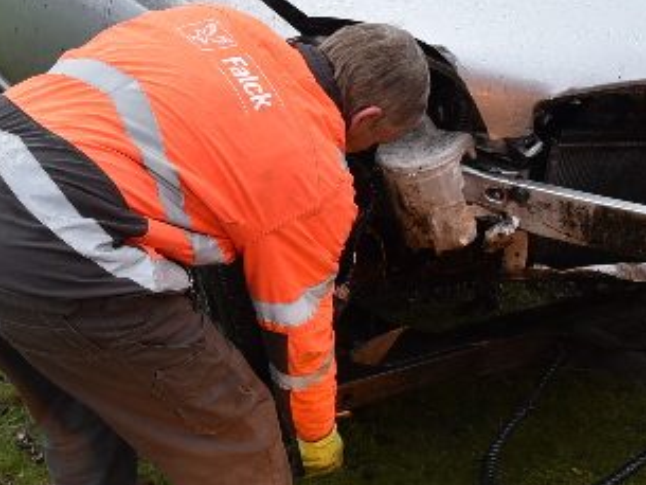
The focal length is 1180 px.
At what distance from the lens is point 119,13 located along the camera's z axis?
3.57 metres

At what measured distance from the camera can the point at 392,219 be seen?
9.44 feet

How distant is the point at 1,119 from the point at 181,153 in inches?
15.1

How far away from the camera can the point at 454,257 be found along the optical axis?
9.71ft

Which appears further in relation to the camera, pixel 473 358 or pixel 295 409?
pixel 473 358

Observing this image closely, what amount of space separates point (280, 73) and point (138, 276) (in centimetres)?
50

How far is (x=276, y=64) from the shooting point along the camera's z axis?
2.41 meters

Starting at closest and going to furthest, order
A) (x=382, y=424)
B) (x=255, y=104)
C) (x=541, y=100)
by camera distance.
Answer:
(x=255, y=104) < (x=541, y=100) < (x=382, y=424)

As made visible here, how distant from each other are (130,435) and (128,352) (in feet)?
0.82

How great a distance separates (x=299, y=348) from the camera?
8.09 feet

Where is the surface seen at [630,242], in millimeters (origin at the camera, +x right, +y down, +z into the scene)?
(689, 1, 2603)

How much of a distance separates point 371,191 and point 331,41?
47 centimetres

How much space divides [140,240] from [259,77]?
0.40 meters

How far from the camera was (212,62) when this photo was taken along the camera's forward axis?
2365 mm

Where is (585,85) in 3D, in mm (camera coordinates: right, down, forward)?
(633, -377, 2788)

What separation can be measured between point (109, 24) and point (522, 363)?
1607mm

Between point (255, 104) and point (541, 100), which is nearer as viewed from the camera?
point (255, 104)

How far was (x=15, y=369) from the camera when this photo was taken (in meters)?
2.74

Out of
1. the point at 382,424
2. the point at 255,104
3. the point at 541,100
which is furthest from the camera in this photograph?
the point at 382,424

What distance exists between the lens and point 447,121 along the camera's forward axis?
290cm

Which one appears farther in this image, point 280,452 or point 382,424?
point 382,424

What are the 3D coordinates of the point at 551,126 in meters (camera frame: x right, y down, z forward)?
(0.57, -0.29, 2.91)

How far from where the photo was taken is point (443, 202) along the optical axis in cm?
270
